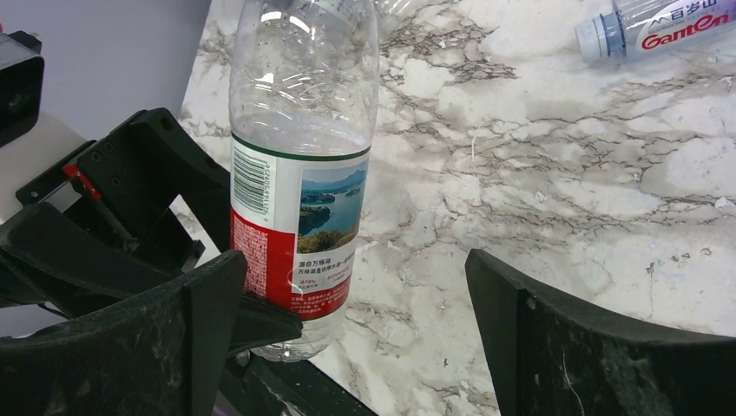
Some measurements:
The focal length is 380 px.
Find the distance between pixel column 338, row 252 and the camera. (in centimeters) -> 18.1 centimeters
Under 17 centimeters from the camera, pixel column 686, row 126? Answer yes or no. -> No
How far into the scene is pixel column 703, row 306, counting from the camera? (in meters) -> 0.272 meters
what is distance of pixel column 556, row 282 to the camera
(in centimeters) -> 32.5 centimeters
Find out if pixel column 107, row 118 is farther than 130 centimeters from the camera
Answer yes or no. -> No
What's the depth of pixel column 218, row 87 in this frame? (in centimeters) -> 60.9 centimeters
